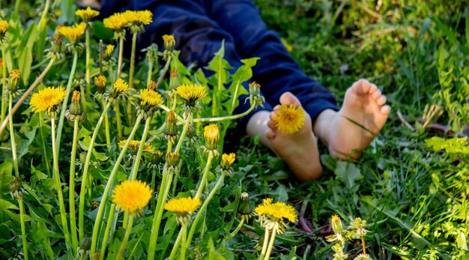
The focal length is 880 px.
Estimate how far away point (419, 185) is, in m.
1.172
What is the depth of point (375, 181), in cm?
122.2
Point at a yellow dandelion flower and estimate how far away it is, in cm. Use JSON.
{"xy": [276, 210], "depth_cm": 82.3}
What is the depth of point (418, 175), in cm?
117.3
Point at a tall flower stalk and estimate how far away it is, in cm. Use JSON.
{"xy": [51, 109], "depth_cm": 87.5}
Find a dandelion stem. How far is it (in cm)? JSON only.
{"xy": [110, 183], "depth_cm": 84.2}
